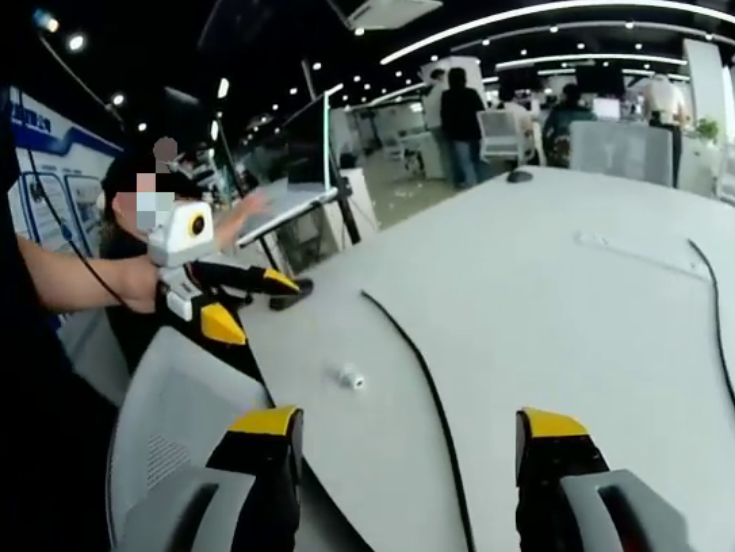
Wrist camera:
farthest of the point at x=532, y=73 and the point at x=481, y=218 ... The point at x=532, y=73.
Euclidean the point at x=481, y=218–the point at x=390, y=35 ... 4.35 m.
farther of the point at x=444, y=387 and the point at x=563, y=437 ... The point at x=444, y=387.
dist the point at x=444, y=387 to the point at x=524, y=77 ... 4.04 m.
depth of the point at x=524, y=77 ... 2.63 m.
